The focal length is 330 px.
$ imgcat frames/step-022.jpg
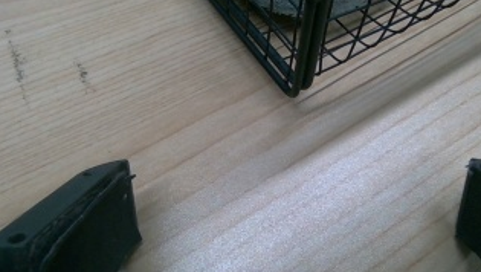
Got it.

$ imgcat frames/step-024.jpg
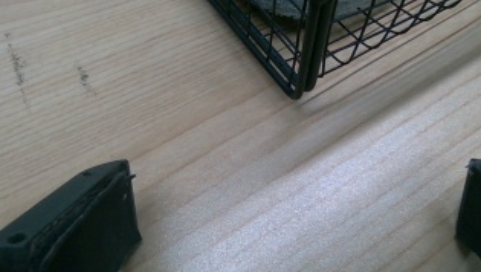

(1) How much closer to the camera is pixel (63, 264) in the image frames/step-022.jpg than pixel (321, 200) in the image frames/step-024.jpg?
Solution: 40 mm
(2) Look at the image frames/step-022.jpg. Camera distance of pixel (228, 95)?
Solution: approx. 121 mm
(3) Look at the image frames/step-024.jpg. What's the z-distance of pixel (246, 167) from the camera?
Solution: approx. 106 mm
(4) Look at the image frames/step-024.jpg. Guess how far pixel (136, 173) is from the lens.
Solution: approx. 108 mm
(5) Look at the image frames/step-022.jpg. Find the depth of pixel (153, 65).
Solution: approx. 130 mm
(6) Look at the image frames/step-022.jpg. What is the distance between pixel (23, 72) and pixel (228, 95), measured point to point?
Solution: approx. 79 mm
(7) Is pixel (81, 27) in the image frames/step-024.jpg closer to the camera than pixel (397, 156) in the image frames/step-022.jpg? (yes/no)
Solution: no
